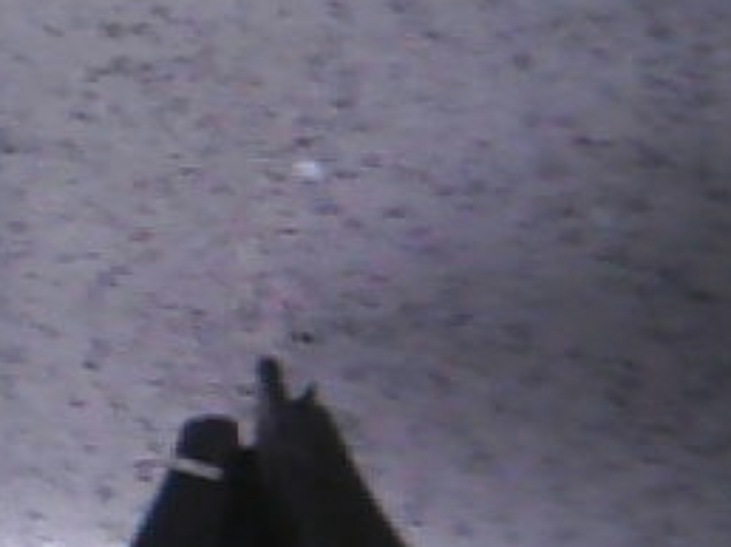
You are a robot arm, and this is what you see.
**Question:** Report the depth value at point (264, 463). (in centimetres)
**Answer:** I'd estimate 10.5 centimetres.

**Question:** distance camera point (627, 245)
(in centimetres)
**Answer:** Maybe 25.3 centimetres.

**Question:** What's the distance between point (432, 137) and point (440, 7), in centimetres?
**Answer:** Approximately 2.5 centimetres.

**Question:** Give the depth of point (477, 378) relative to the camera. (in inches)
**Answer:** 10.1 inches or so.

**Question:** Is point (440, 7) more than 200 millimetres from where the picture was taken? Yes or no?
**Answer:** Yes.

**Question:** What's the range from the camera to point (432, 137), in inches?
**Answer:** 10.2 inches from the camera.

